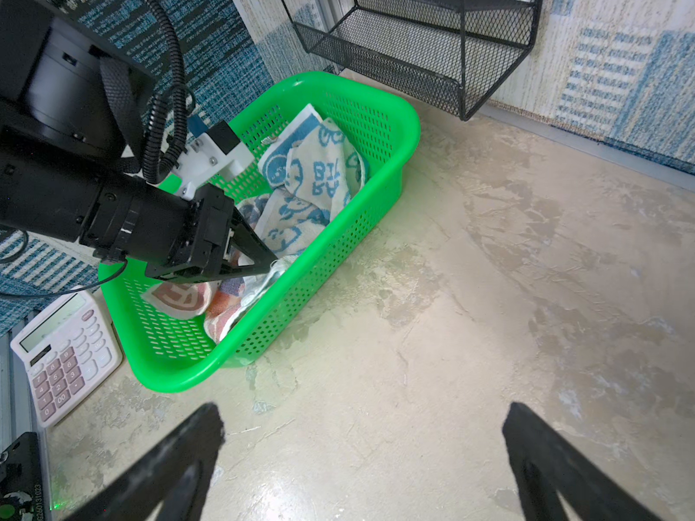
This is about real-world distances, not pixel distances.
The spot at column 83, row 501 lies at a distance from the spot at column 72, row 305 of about 24.5 cm.
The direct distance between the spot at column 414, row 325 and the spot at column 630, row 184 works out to 27.7 cm.
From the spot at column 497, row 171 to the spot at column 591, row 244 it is 13.2 cm.
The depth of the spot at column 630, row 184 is 30.2 cm.
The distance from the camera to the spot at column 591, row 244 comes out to 28.9 cm.
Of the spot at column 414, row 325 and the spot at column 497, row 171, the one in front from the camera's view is the spot at column 414, row 325.
